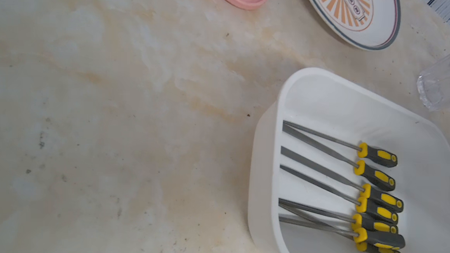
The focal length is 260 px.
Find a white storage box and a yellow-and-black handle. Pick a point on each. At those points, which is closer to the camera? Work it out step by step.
White storage box: at (321, 102), depth ~ 25.9 cm
Yellow-and-black handle: at (383, 157), depth ~ 31.4 cm
Compare the depths: 25.9 < 31.4
Closer to the camera: white storage box
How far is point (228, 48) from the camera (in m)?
0.258
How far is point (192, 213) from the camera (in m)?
0.213
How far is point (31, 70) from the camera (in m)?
0.179
